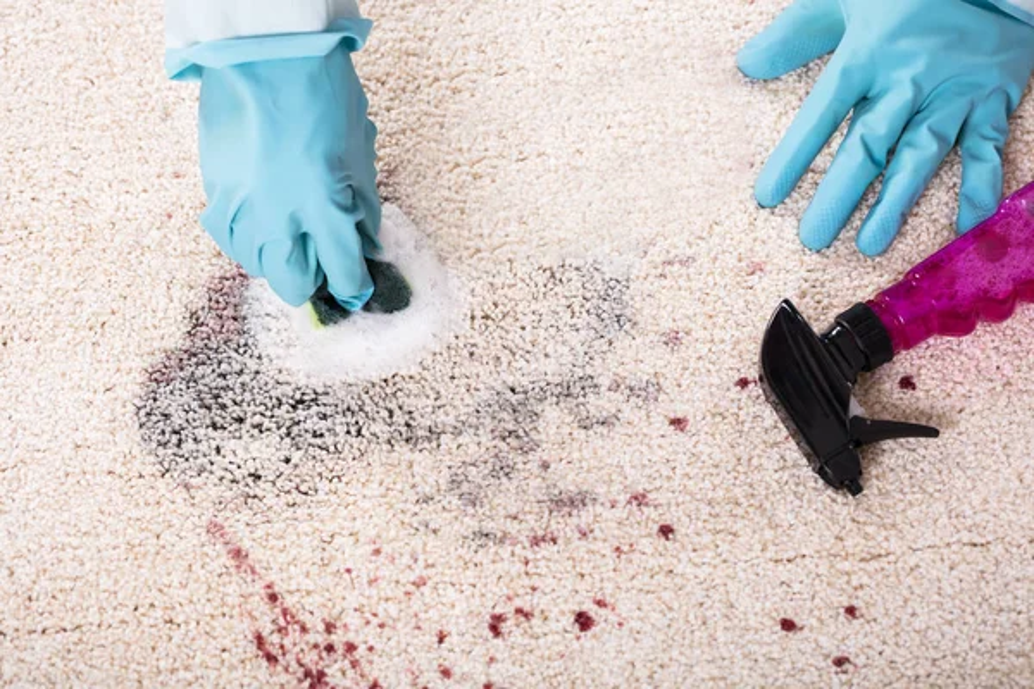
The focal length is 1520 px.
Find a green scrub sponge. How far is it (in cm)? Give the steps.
Pixel: (378, 304)
Opposite edges: (309, 314), (407, 283)
Size in the image = √((407 − 309)² + (314 − 283)²) = 103 px
True size ≈ 6.1 cm
Distance = focal length × true size / size in the image = 1520 × 6.1 / 103 = 90.0 cm
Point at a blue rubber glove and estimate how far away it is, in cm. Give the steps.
Pixel: (293, 174)
Opposite edges: (266, 61), (345, 305)
Size in the image = √((345 − 266)² + (305 − 61)²) = 256 px
True size ≈ 14.2 cm
Distance = focal length × true size / size in the image = 1520 × 14.2 / 256 = 84.3 cm
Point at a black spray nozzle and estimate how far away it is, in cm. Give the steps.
Pixel: (829, 388)
Opposite edges: (791, 304), (860, 491)
Size in the image = √((860 − 791)² + (491 − 304)²) = 199 px
True size ≈ 11.4 cm
Distance = focal length × true size / size in the image = 1520 × 11.4 / 199 = 87.1 cm
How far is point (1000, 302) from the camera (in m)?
0.884
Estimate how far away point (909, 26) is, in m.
0.900
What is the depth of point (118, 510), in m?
0.890
